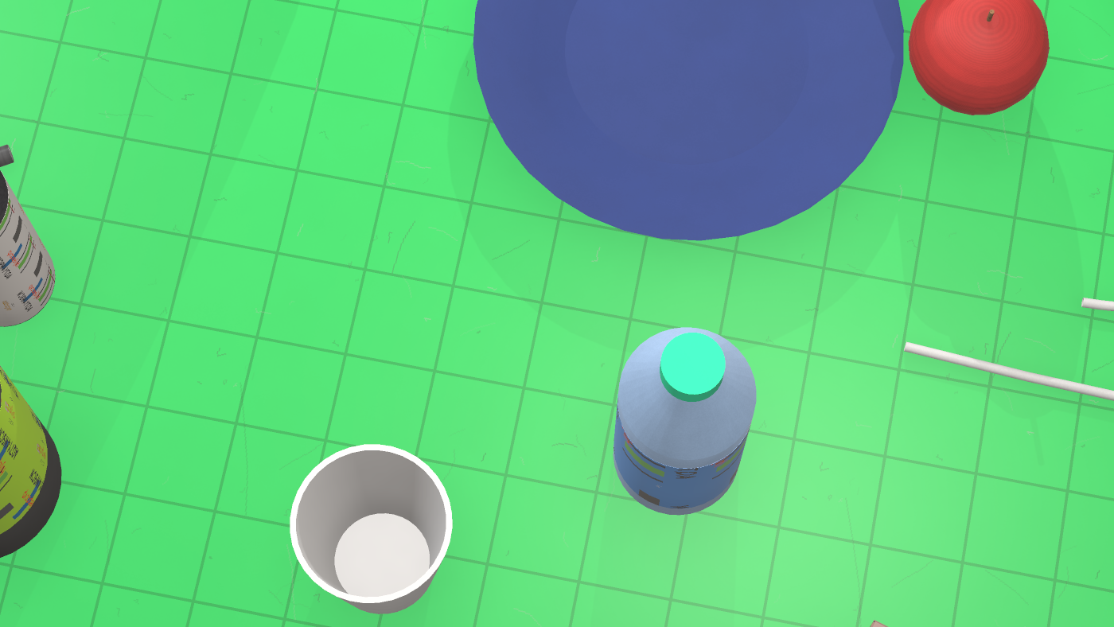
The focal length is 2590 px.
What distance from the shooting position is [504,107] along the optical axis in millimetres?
1397

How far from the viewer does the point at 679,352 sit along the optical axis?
1200 millimetres

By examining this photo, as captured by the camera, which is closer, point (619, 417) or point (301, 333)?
point (619, 417)

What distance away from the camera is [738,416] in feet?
4.049

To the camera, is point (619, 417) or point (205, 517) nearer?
point (619, 417)

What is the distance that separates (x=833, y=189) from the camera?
1.380 m

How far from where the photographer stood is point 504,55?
1409 mm

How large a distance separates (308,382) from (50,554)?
161 mm

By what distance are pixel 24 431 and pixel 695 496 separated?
1.101 feet

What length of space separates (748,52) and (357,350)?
0.271 m

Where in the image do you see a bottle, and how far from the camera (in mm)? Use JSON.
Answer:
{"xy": [683, 419], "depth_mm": 1220}

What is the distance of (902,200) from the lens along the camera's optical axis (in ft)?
4.599

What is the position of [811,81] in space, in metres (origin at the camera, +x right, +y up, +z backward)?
(0.139, 0.127, -1.417)

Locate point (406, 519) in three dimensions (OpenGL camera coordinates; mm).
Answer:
(-78, -107, -1344)

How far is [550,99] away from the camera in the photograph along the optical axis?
55.49 inches

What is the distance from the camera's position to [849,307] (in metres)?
1.384

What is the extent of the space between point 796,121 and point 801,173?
35 millimetres
